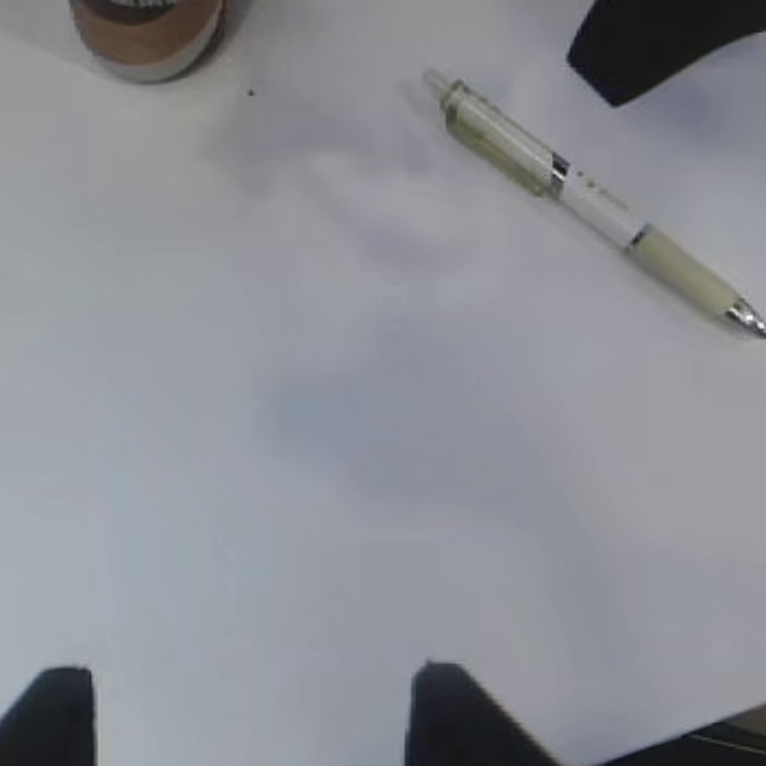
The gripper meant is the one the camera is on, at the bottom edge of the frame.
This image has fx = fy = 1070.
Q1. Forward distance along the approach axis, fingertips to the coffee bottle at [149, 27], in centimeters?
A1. 27.3

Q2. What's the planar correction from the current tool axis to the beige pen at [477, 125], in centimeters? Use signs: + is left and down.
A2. [-8.1, -4.8]

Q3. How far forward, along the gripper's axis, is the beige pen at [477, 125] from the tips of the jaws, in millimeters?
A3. 290

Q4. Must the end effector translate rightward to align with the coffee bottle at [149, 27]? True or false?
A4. False

